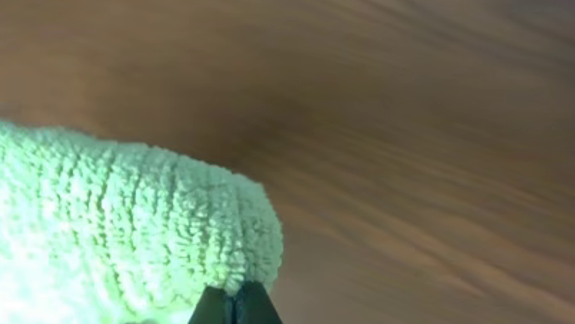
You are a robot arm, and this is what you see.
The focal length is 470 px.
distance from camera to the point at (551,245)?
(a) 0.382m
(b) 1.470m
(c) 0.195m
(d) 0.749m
(a)
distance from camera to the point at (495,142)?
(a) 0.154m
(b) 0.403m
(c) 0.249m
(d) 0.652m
(b)
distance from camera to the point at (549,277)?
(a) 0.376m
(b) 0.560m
(a)
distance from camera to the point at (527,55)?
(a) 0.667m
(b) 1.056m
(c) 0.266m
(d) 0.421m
(d)
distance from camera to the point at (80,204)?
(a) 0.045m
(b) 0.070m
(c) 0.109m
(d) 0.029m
(c)
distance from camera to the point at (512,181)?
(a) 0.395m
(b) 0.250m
(a)
